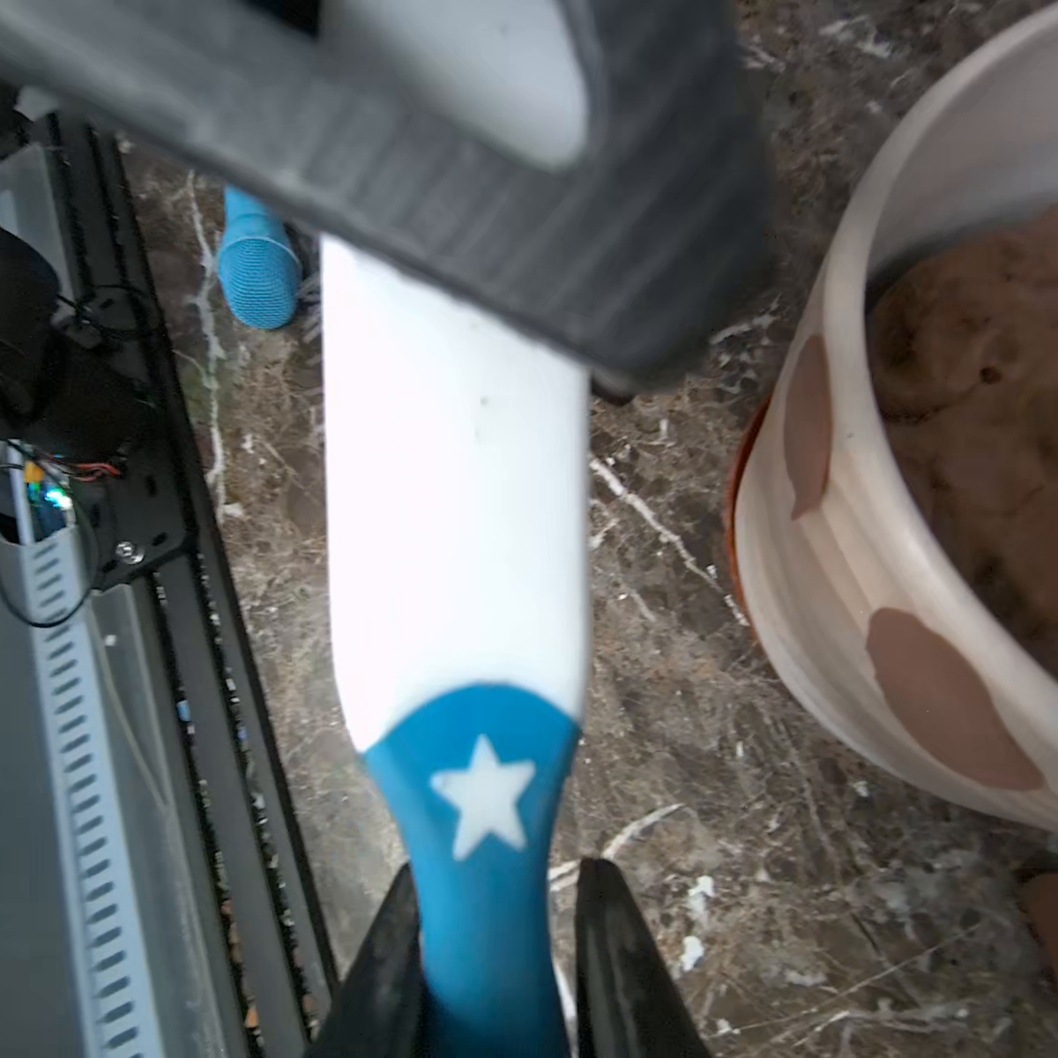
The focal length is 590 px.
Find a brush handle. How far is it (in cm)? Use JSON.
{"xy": [487, 924], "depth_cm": 6.7}
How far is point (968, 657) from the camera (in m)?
0.117
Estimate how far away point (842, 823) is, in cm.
26.0
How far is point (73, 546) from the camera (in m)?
0.373
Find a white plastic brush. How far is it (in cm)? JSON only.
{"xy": [451, 512], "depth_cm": 6.8}
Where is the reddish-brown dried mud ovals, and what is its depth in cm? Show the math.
Location: (935, 697)
Edges: (881, 609), (995, 788)
Size in pixels = √((995 - 881)² + (788 - 609)²) = 212 px
Physical size ≈ 4.8 cm
Distance from the camera = focal length · physical size / size in pixels = 590 · 4.8 / 212 = 13.4 cm
